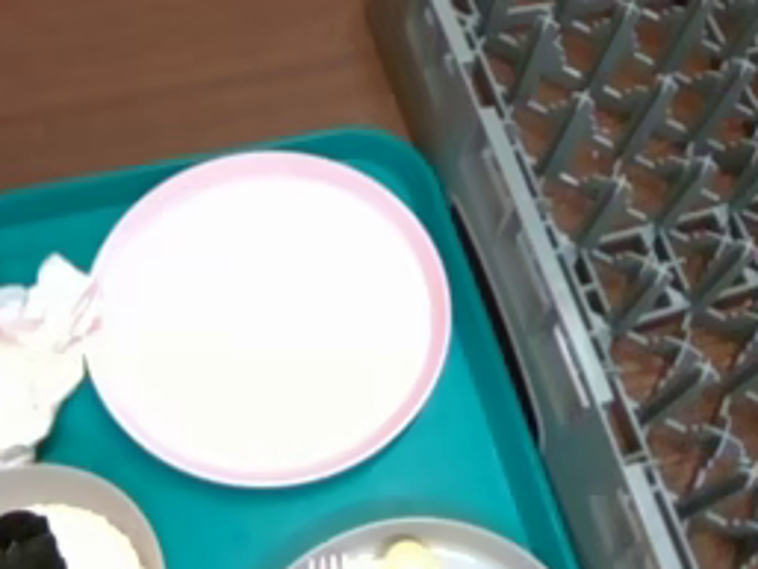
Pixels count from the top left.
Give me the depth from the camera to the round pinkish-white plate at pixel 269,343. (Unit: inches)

19.9

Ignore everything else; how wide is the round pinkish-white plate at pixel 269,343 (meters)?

0.179

